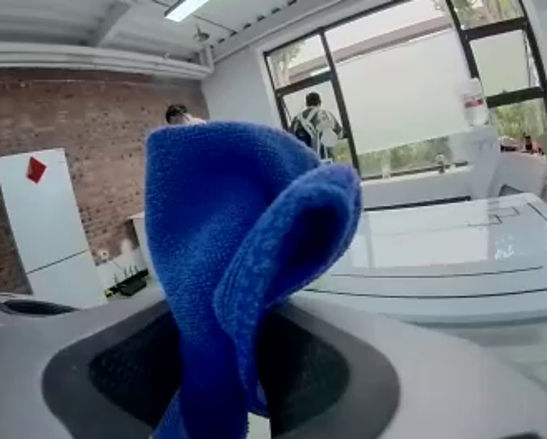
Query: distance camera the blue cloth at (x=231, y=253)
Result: Approximately 0.07 m
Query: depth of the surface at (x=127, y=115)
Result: Approximately 2.54 m
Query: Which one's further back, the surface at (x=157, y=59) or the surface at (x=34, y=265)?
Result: The surface at (x=157, y=59)
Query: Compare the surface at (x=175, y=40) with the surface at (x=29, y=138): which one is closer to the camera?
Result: The surface at (x=29, y=138)
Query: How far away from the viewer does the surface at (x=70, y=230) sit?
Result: Approximately 1.57 m
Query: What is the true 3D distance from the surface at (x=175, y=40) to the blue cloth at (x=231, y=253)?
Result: Approximately 3.81 m
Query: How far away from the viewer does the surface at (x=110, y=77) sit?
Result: Approximately 2.29 m
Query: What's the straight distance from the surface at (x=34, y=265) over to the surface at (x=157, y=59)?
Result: Approximately 2.61 m
